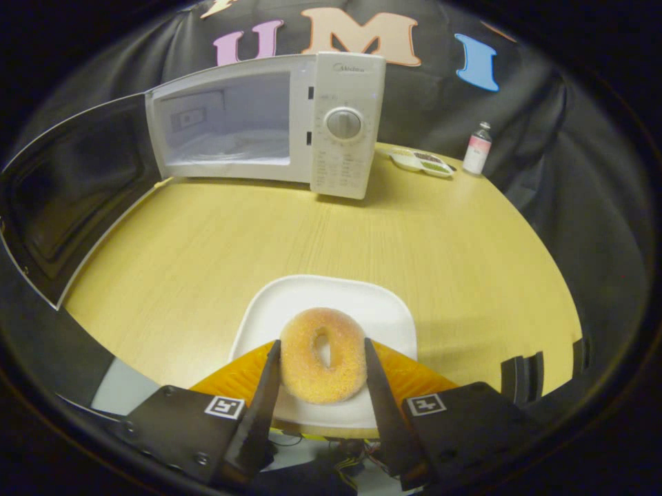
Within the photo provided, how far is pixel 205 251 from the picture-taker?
23.3 centimetres

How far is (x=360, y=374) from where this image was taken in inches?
4.34

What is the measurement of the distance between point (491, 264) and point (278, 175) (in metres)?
0.36

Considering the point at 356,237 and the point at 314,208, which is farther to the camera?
the point at 314,208

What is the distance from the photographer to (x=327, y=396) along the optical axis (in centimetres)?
9.7

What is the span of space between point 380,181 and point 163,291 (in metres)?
0.41

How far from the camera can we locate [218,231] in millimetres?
261

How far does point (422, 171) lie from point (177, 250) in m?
0.53

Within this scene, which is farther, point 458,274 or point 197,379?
point 458,274

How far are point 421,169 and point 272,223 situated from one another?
0.38 meters

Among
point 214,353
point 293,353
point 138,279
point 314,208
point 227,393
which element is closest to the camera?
point 227,393

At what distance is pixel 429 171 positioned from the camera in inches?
17.91

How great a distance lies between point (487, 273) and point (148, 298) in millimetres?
415

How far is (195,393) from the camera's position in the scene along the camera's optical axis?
0.06m

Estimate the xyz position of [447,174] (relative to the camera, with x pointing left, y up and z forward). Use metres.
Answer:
(-0.286, 0.203, 0.454)

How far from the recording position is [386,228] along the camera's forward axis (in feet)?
0.95

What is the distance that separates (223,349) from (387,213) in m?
0.28

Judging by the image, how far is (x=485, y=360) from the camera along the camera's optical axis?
0.15 metres

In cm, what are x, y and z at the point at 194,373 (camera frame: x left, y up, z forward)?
(11.2, -11.8, 12.7)

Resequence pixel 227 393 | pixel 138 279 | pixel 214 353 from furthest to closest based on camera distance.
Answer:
pixel 138 279
pixel 214 353
pixel 227 393

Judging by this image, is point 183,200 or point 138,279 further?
point 183,200

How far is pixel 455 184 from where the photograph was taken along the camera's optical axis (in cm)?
44.6

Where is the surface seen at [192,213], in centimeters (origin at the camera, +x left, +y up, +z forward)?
(21.2, 6.2, 28.7)
